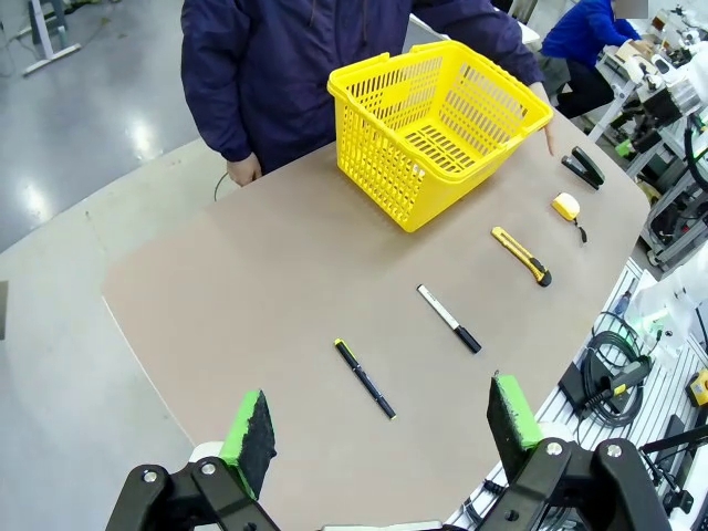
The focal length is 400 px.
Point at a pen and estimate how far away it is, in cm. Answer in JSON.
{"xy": [340, 345], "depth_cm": 54.5}
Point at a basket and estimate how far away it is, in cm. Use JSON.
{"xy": [431, 116], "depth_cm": 81.4}
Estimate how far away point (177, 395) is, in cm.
47.6
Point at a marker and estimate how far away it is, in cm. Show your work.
Position in the image: (460, 331)
Edges: (418, 287), (478, 350)
Size in pixels = √((478 − 418)² + (350 − 287)²) = 87 px
Actual size ≈ 13.5 cm
Distance from the camera = focal length × actual size / size in pixels = 400 × 13.5 / 87 = 62.1 cm
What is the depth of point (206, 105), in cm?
68.1
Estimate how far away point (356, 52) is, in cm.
69.1
